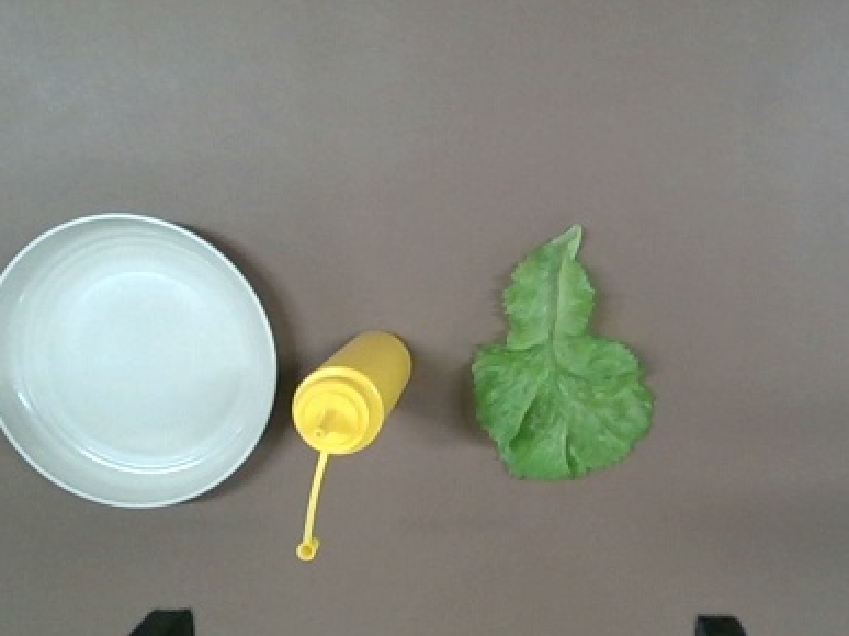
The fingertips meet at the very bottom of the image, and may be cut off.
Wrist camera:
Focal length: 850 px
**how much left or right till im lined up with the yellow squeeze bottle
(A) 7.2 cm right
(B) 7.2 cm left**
B

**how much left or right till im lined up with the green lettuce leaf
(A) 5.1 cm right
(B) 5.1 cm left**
A

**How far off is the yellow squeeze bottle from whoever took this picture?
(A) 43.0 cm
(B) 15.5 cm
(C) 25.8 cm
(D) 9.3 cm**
A

